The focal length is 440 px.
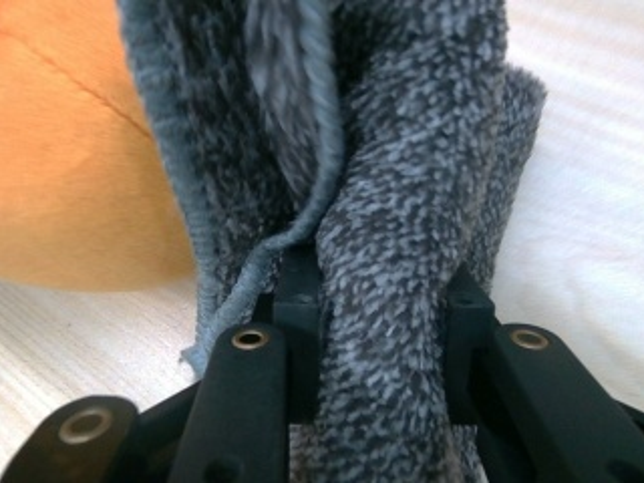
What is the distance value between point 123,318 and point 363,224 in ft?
0.349

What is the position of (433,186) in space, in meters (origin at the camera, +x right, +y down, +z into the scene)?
(0.019, -0.009, 0.073)

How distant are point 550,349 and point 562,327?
62 millimetres

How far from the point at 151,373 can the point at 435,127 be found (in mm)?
116

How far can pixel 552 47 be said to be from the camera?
0.478ft

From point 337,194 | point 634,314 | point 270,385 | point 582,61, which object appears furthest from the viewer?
point 582,61

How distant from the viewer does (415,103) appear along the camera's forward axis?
2.86 inches

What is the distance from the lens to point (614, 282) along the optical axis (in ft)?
0.397

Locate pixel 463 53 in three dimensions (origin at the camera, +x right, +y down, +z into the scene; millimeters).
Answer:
(23, -31, 71)

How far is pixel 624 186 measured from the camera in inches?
5.04

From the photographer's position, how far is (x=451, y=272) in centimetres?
7.9

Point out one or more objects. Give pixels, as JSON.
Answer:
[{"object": "orange cushion", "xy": [11, 141]}]

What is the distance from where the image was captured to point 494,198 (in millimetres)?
107

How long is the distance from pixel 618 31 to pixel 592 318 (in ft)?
0.318

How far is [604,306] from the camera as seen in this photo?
12.0 cm

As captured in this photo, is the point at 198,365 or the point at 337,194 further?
the point at 198,365

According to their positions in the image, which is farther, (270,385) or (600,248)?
(600,248)

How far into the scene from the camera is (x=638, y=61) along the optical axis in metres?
0.139
